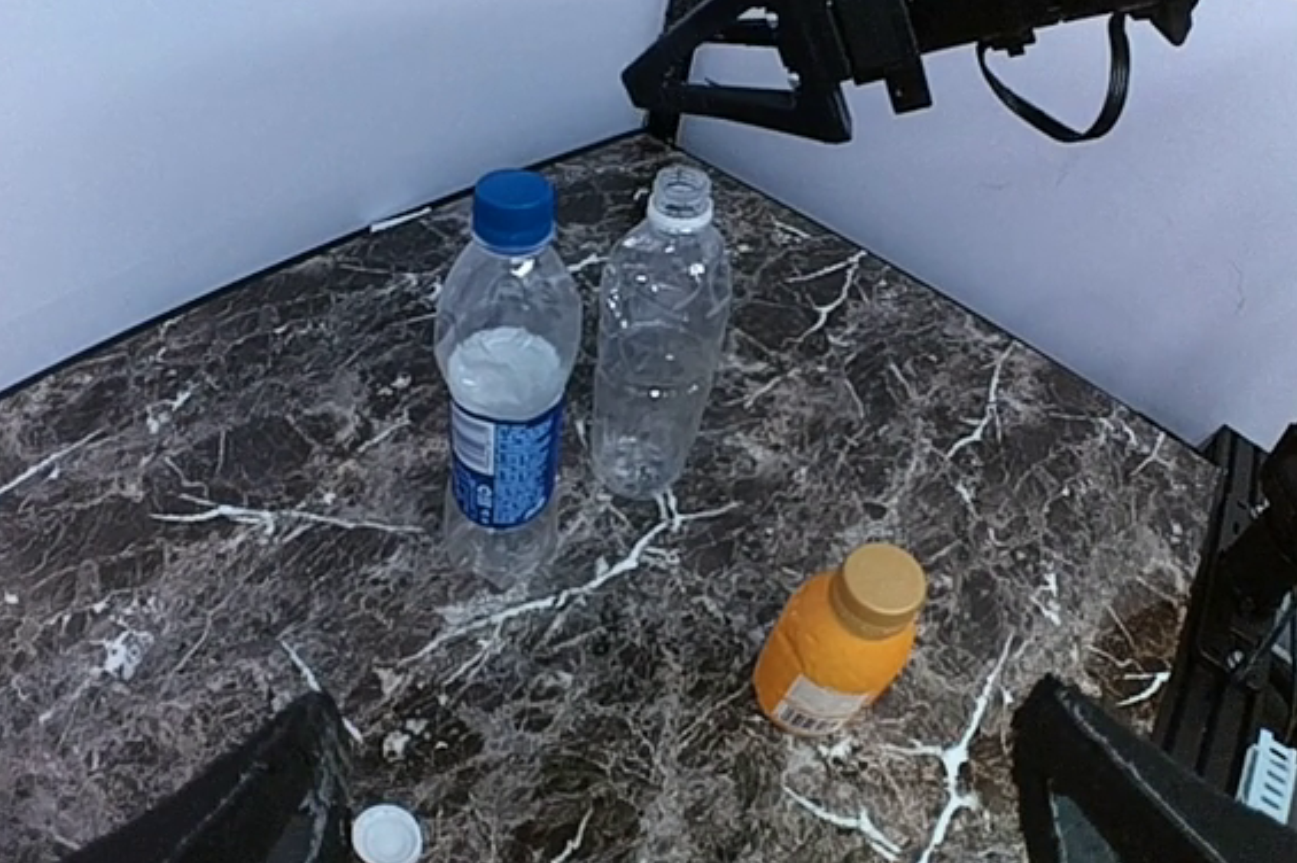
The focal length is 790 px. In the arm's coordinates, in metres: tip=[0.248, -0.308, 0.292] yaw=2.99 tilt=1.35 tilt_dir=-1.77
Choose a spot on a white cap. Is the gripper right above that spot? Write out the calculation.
White cap: pixel (389, 834)
Spot straight below the gripper: below the image
Offset right in the image: about -0.080 m
Offset up in the image: about 0.049 m
Image right, in the arm's axes = (cos(yaw), sin(yaw)) = (cos(2.99), sin(2.99)) = (-0.989, 0.151)
Image up, in the arm's axes = (-sin(yaw), cos(yaw)) = (-0.151, -0.989)
Move = offset right * image right + offset up * image up = -0.080 * (-0.989, 0.151) + 0.049 * (-0.151, -0.989) = (0.072, -0.061) m
New position = tip + move = (0.248, -0.308) + (0.072, -0.061) = (0.320, -0.369) m
Length of the move = sqrt(0.072^2 + (-0.061)^2) = 0.094 m
Lined up (within 0.02 m)? 0.094 >= 0.02, so no
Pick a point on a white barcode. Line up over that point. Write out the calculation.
White barcode: pixel (469, 432)
Spot straight below the gripper: below the image
Offset right in the image: about -0.063 m
Offset up in the image: about 0.195 m
Image right, in the arm's axes = (cos(yaw), sin(yaw)) = (cos(2.99), sin(2.99)) = (-0.989, 0.151)
Image up, in the arm's axes = (-sin(yaw), cos(yaw)) = (-0.151, -0.989)
Move = offset right * image right + offset up * image up = -0.063 * (-0.989, 0.151) + 0.195 * (-0.151, -0.989) = (0.033, -0.202) m
New position = tip + move = (0.248, -0.308) + (0.033, -0.202) = (0.281, -0.510) m
Length of the move = sqrt(0.033^2 + (-0.202)^2) = 0.205 m
Already lined up (within 0.02 m)? 0.205 >= 0.02, so no
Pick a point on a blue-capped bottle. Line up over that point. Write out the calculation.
Blue-capped bottle: pixel (510, 301)
Spot straight below the gripper: below the image
Offset right in the image: about -0.050 m
Offset up in the image: about 0.201 m
Image right, in the arm's axes = (cos(yaw), sin(yaw)) = (cos(2.99), sin(2.99)) = (-0.989, 0.151)
Image up, in the arm's axes = (-sin(yaw), cos(yaw)) = (-0.151, -0.989)
Move = offset right * image right + offset up * image up = -0.050 * (-0.989, 0.151) + 0.201 * (-0.151, -0.989) = (0.019, -0.206) m
New position = tip + move = (0.248, -0.308) + (0.019, -0.206) = (0.267, -0.514) m
Length of the move = sqrt(0.019^2 + (-0.206)^2) = 0.207 m
Already lined up (within 0.02 m)? 0.207 >= 0.02, so no
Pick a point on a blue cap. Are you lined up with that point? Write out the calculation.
Blue cap: pixel (510, 203)
Spot straight below the gripper: below the image
Offset right in the image: about -0.053 m
Offset up in the image: about 0.208 m
Image right, in the arm's axes = (cos(yaw), sin(yaw)) = (cos(2.99), sin(2.99)) = (-0.989, 0.151)
Image up, in the arm's axes = (-sin(yaw), cos(yaw)) = (-0.151, -0.989)
Move = offset right * image right + offset up * image up = -0.053 * (-0.989, 0.151) + 0.208 * (-0.151, -0.989) = (0.021, -0.214) m
New position = tip + move = (0.248, -0.308) + (0.021, -0.214) = (0.269, -0.522) m
Length of the move = sqrt(0.021^2 + (-0.214)^2) = 0.215 m
Lined up (within 0.02 m)? 0.215 >= 0.02, so no
